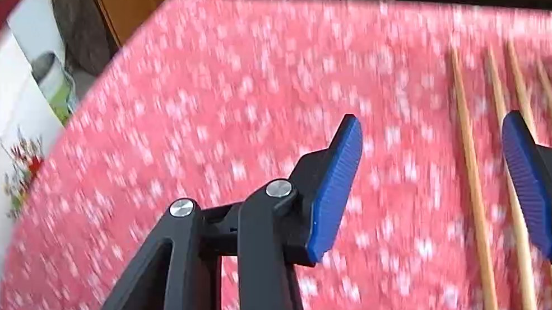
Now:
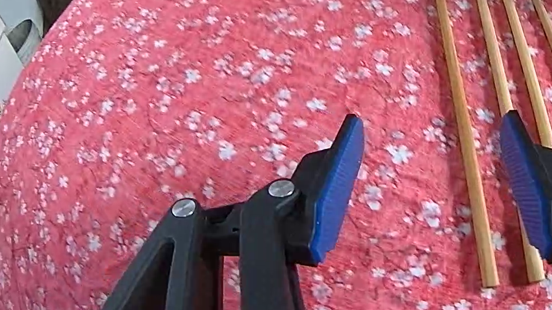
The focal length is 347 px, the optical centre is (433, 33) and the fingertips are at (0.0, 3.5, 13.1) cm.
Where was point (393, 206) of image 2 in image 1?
[420, 291]
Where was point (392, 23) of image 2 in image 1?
[418, 126]
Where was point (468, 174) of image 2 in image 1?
[481, 263]
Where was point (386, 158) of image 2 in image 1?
[415, 251]
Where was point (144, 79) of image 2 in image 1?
[190, 165]
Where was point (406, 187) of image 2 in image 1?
[430, 276]
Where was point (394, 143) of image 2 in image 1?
[421, 239]
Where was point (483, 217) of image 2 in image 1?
[492, 297]
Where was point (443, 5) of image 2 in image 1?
[464, 105]
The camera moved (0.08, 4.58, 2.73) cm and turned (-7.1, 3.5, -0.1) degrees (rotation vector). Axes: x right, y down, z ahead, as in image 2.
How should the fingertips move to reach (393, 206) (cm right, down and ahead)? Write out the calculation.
In image 1: (420, 291)
Lens distortion: too large to triangulate
Depth by eye ≈ 14.7 cm
Right of the camera ≈ -1.9 cm
Down from the camera ≈ 8.1 cm
Offset = (right, down, depth) − fingertips = (-1.9, 8.1, 14.7) − (0.0, 3.5, 13.1) = (-1.9, 4.6, 1.6) cm
Between the fingers? no
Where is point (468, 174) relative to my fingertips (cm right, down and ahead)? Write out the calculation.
In image 1: (481, 263)
Lens distortion: too large to triangulate
Depth by eye ≈ 16.0 cm
Right of the camera ≈ 1.7 cm
Down from the camera ≈ 7.0 cm
Offset = (right, down, depth) − fingertips = (1.7, 7.0, 16.0) − (0.0, 3.5, 13.1) = (1.7, 3.5, 2.9) cm
Between the fingers? no
